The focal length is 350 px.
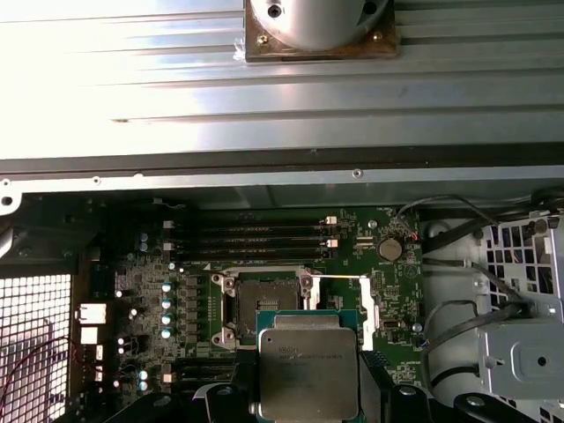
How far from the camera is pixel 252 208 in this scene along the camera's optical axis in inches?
13.01

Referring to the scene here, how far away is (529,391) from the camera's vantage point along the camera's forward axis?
0.766ft

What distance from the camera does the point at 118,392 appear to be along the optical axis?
31.2 cm

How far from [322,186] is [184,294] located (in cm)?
17.2

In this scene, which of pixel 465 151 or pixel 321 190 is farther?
pixel 321 190

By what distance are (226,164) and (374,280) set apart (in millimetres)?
198

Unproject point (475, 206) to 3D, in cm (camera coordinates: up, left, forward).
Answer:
(0.9, -17.1, 30.6)

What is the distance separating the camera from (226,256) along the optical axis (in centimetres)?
32.6

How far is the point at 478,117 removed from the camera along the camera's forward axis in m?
0.349

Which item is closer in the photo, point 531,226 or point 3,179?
point 3,179

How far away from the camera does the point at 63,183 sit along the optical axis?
18.4 cm

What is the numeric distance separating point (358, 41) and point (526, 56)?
173mm

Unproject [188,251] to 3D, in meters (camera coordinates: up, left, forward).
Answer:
(-0.033, 0.088, 0.327)

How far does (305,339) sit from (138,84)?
0.335 m

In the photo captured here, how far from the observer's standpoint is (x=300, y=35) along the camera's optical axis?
0.346m

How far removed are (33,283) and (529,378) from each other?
0.354 meters

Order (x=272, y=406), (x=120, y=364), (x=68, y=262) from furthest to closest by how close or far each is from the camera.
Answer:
1. (x=120, y=364)
2. (x=68, y=262)
3. (x=272, y=406)

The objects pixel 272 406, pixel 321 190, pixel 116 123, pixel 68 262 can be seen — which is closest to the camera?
pixel 272 406

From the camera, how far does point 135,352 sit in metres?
0.314

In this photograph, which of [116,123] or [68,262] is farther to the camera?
[116,123]

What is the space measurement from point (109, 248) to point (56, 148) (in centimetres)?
13.0

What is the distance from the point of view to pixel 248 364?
0.441ft

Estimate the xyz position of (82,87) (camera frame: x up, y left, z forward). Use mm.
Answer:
(138, 214, 370)
